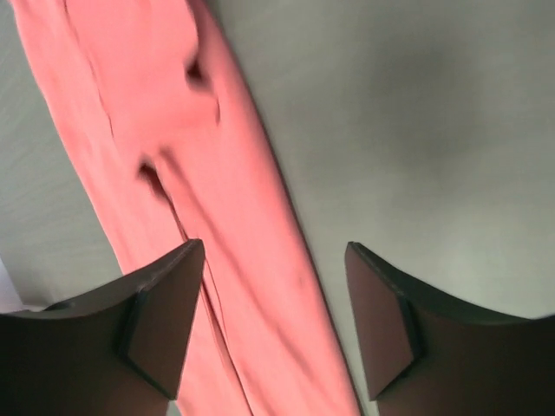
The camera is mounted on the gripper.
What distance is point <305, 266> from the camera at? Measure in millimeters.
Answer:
233 millimeters
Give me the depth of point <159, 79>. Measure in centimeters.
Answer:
24.0 centimeters
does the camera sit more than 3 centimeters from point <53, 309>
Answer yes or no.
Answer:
yes
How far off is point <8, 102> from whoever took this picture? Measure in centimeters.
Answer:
41.1 centimeters
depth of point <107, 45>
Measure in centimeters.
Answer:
27.2 centimeters
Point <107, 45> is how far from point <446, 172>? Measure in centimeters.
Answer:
27.0 centimeters
